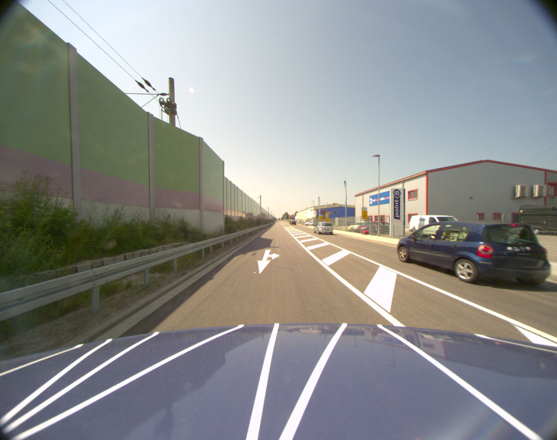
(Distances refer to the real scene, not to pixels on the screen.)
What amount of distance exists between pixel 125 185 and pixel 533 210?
3281cm

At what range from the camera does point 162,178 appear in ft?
33.8

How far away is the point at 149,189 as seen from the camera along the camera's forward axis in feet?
31.7

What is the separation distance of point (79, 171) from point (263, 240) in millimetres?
13047

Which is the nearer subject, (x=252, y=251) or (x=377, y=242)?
(x=252, y=251)

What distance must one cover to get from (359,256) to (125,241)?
942cm

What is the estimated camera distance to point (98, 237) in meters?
5.78

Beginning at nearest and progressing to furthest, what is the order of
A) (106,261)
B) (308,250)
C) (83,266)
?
(83,266) → (106,261) → (308,250)

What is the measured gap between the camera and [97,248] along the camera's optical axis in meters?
5.60

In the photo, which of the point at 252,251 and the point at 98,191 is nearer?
the point at 98,191

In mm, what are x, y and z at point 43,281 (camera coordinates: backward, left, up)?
(-3394, 4037, -1063)

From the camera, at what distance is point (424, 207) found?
2497cm

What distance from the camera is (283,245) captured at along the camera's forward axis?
538 inches

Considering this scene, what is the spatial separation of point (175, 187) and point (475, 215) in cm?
3230

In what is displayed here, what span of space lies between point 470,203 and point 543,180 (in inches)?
358

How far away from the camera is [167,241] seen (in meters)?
8.87

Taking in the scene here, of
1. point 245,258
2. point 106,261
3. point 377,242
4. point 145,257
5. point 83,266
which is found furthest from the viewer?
point 377,242

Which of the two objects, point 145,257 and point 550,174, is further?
point 550,174

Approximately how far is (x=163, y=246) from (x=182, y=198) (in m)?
3.67

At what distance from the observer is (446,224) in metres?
16.1

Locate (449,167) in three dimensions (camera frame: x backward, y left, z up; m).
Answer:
(-24.34, -20.56, 6.26)

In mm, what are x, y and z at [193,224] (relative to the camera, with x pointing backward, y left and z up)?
(-12006, 5133, -278)

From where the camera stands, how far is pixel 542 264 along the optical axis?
3.59m
